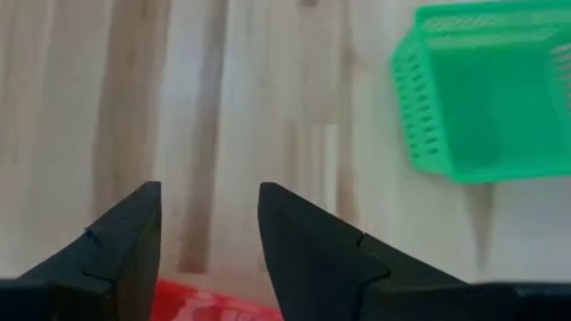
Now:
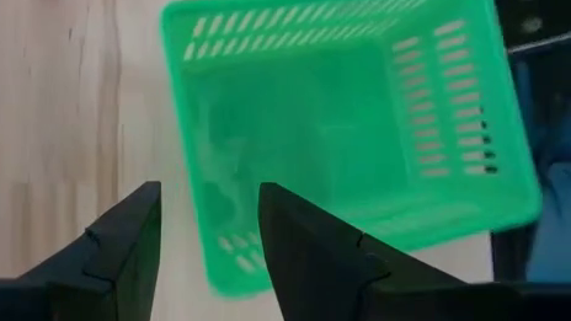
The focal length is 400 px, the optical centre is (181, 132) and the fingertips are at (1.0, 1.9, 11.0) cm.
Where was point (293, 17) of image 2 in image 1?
[492, 21]
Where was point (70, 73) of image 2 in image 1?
[323, 55]
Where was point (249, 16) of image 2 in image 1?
[471, 19]
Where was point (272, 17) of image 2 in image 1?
[482, 21]
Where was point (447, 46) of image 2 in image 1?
out of view
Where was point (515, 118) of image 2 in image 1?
out of view
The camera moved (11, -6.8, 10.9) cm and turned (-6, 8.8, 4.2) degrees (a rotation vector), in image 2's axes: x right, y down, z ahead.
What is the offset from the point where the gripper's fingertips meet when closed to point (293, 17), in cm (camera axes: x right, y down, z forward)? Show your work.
Match in image 1: (492, 21)
Lens distortion: small
With the camera's turn undone = (492, 21) rotated by (6, -8.8, -4.2) degrees = (403, -31)
Parallax in x = 403 - 293 = 110 px
Pixels from centre = 403 - 181 = 222 px
Depth = (focal length × move right - pixels from centre × move ahead) / parallax = (400 × 11 - 222 × 10.9) / 110 = (4400 - 2419.8) / 110 = 1980.2 / 110 = 18.0 cm
Right of the camera = (x - centre x) × depth / focal length = (293 - 181) × 18.0 / 400 = 5.0 cm
Down from the camera = (y - centre y) × depth / focal length = (17 - 132) × 18.0 / 400 = -5.2 cm
From the fingertips = (right, down, depth) - fingertips = (5.0, -5.2, 18.0) - (1.0, 1.9, 11.0) = (4.0, -7.1, 7.0) cm
Between the fingers? no
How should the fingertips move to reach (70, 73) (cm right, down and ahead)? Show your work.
Match in image 1: (323, 55)
Lens distortion: small
With the camera's turn undone = (323, 55) rotated by (6, -8.8, -4.2) degrees = (252, 7)
Parallax in x = 252 - 70 = 182 px
Pixels from centre = 252 - 181 = 71 px
Depth = (focal length × move right - pixels from centre × move ahead) / parallax = (400 × 11 - 71 × 10.9) / 182 = (4400 - 773.9) / 182 = 3626.1 / 182 = 19.9 cm
Right of the camera = (x - centre x) × depth / focal length = (70 - 181) × 19.9 / 400 = -5.5 cm
Down from the camera = (y - centre y) × depth / focal length = (73 - 132) × 19.9 / 400 = -2.9 cm
From the fingertips = (right, down, depth) - fingertips = (-5.5, -2.9, 19.9) - (1.0, 1.9, 11.0) = (-6.5, -4.8, 8.9) cm
Between the fingers? no
